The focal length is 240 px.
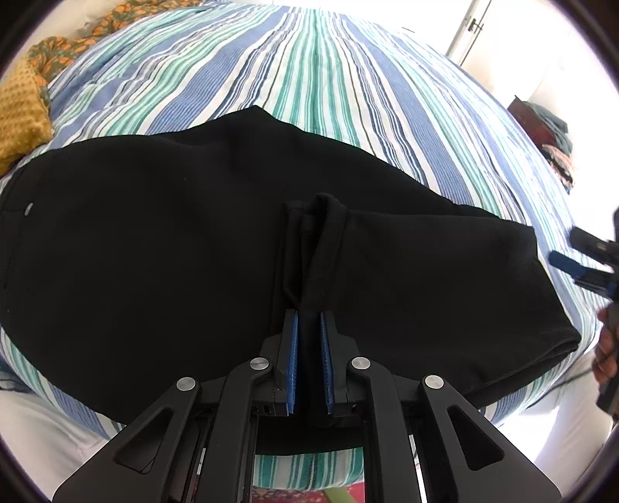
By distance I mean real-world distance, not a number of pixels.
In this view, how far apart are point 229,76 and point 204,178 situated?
0.245m

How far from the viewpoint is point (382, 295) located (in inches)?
5.03

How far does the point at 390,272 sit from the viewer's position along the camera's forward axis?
133 mm

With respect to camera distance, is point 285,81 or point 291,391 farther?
point 285,81

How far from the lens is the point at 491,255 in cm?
15.5

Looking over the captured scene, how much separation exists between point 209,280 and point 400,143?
0.252 meters

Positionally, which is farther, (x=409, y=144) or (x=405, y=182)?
(x=409, y=144)

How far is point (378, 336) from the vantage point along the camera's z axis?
0.386 feet

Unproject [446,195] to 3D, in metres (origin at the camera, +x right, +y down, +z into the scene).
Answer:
(0.149, -0.064, 0.216)

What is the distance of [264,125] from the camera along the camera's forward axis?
173 mm

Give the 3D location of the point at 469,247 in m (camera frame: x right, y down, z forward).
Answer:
(0.126, -0.007, 0.153)

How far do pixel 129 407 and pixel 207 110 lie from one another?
11.04 inches

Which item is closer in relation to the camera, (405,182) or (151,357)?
(151,357)

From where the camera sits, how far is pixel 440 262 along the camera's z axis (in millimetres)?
142

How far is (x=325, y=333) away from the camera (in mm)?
94

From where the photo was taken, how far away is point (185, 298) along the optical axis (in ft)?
0.359

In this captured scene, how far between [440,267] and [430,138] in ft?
0.739

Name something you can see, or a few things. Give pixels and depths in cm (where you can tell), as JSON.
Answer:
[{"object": "yellow knitted cloth", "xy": [19, 116]}, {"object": "striped bed", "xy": [310, 77], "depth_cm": 28.5}]
